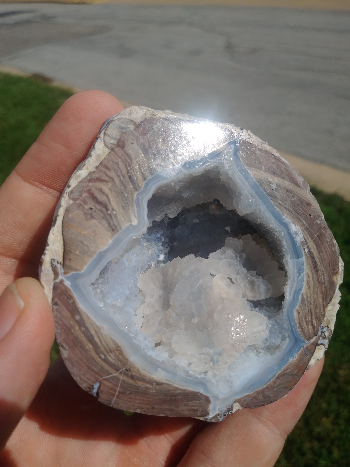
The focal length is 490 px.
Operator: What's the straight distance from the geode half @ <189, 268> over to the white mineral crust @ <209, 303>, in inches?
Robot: 0.5 inches.
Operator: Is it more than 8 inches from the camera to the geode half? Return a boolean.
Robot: False
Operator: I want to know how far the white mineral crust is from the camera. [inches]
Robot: 5.8 inches.
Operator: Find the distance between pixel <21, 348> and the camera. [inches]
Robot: 5.0 inches.
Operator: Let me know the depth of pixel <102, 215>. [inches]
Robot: 5.3 inches.
